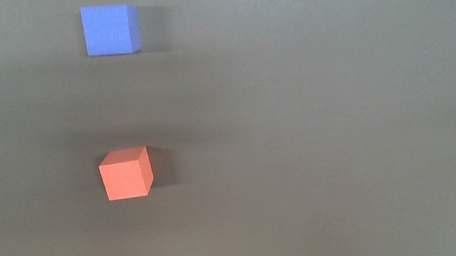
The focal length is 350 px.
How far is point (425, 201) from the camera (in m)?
0.583
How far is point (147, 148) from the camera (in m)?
0.568
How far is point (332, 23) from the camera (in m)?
0.486
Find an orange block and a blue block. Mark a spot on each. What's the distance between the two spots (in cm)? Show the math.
Orange block: pixel (125, 169), depth ≈ 51.6 cm
Blue block: pixel (110, 25), depth ≈ 44.0 cm
Offset in the image plane ≈ 19.0 cm
Depth offset = 51.6 - 44.0 = 7.6 cm
Total distance = sqrt(offset in the image plane^2 + depth offset^2) = sqrt(19.0^2 + 7.6^2) = 20.5 cm
